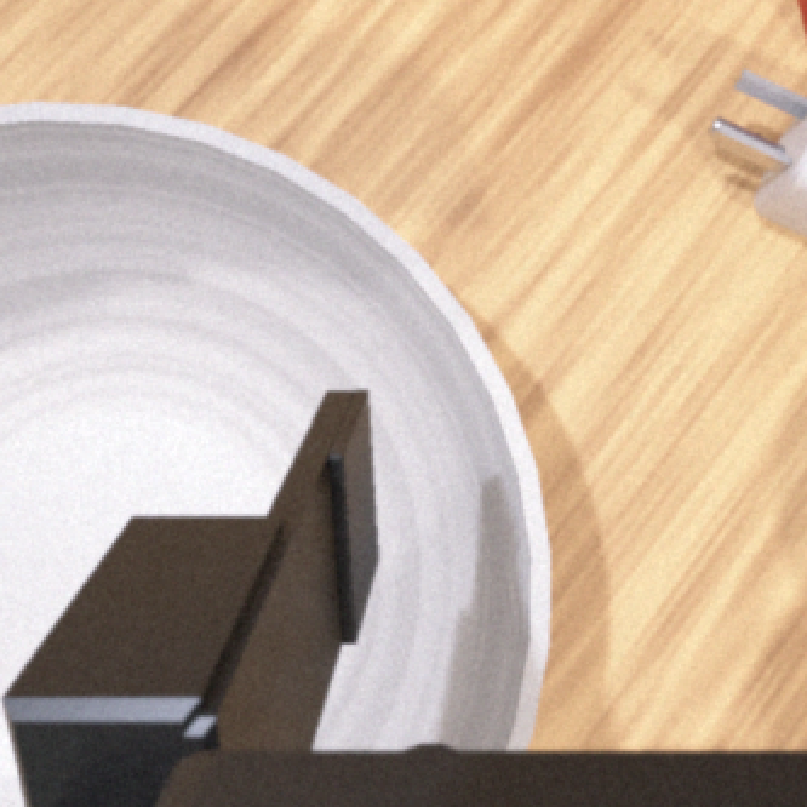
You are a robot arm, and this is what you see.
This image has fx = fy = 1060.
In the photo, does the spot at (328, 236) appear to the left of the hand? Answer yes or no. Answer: yes
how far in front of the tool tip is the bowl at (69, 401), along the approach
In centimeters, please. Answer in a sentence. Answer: In the gripper's forward direction, the gap from the tips to the bowl at (69, 401) measures 7.5 cm.
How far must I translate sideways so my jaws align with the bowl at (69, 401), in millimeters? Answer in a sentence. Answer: To line the gripper up with the bowl at (69, 401), it needs to move 103 mm to the left.
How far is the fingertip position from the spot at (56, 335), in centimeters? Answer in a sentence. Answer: The spot at (56, 335) is located 13.0 cm from the end effector's fingertips.
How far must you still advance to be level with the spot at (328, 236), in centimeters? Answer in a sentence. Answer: The fingertips would draw even with the spot at (328, 236) after a forward move of 6.4 cm.
